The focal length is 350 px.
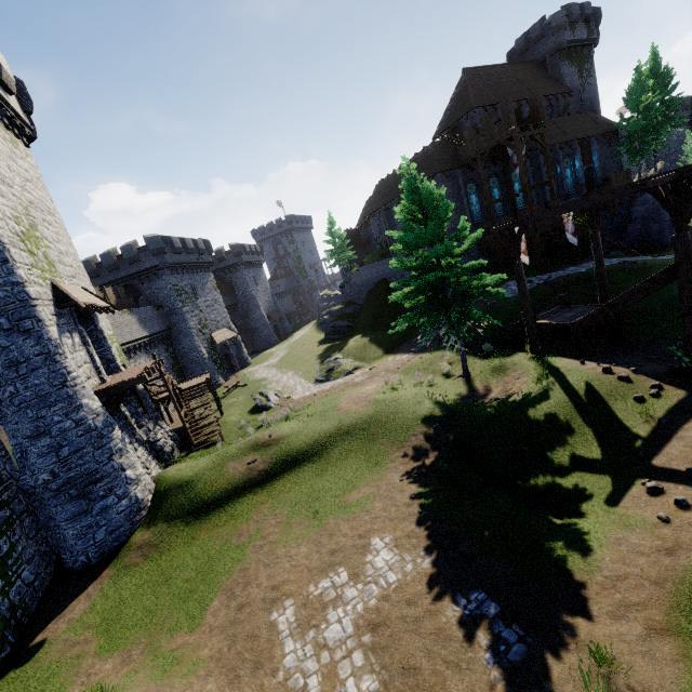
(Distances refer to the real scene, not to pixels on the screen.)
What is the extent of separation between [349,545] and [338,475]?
4.27 meters

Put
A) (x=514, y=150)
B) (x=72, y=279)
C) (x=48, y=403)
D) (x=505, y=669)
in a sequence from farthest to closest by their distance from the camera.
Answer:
1. (x=514, y=150)
2. (x=72, y=279)
3. (x=48, y=403)
4. (x=505, y=669)

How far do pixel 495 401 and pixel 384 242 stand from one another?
3379 cm

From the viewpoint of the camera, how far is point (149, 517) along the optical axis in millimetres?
14016

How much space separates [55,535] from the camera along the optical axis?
1292 centimetres

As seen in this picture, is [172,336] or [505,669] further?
[172,336]

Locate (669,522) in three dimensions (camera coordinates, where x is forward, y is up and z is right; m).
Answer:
(7.41, -3.79, 6.94)

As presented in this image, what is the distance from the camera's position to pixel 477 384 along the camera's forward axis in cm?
1731

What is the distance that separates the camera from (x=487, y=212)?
34.6m

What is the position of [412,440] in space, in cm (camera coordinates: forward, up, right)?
(1459, -399, 280)

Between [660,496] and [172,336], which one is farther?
[172,336]

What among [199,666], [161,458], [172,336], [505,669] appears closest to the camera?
[505,669]

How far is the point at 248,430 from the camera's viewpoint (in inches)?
806

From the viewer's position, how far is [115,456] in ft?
45.3

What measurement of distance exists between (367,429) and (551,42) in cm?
5185

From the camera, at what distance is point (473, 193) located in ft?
111

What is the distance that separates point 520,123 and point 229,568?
1422 inches

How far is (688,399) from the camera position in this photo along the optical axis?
10859mm

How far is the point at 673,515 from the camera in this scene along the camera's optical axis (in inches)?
297

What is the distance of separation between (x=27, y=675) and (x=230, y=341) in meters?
37.8

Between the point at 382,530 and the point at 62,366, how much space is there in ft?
43.1

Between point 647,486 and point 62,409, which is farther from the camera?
point 62,409

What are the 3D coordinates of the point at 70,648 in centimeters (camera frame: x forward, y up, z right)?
(981, -857, -780)
